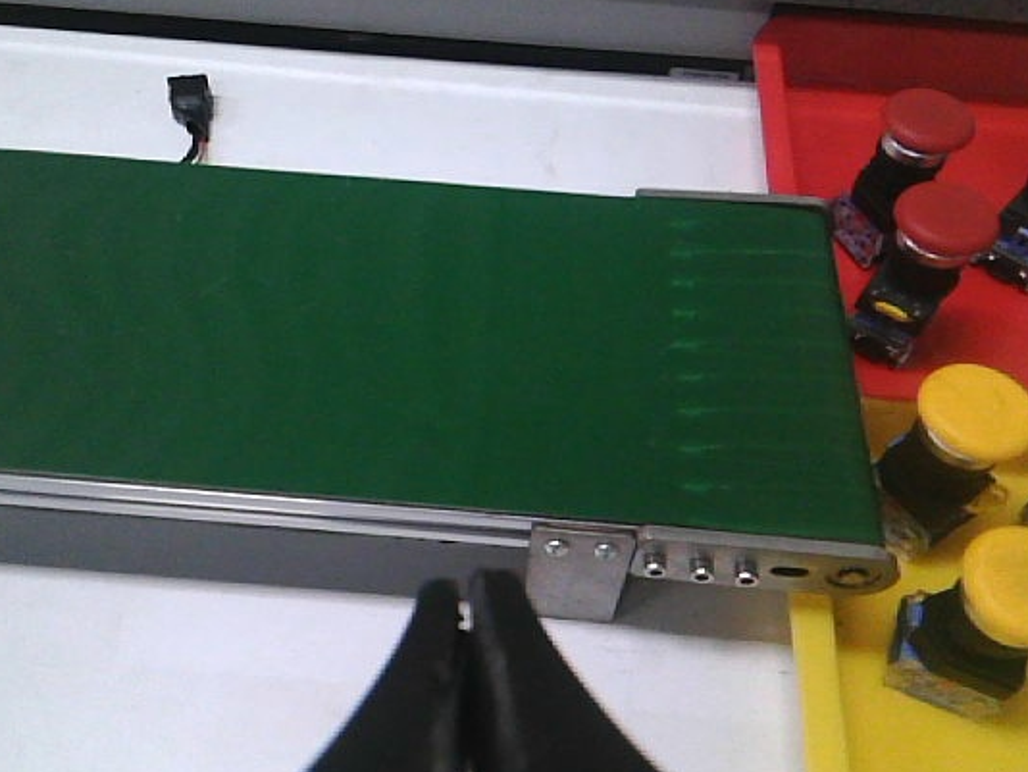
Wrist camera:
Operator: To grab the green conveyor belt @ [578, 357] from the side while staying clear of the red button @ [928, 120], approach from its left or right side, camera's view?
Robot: Left
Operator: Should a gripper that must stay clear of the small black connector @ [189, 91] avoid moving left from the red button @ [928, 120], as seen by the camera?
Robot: Yes
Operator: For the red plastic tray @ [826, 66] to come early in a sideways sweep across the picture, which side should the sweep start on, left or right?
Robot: Right
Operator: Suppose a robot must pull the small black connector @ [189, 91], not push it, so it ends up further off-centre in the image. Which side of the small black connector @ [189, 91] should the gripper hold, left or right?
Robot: Left
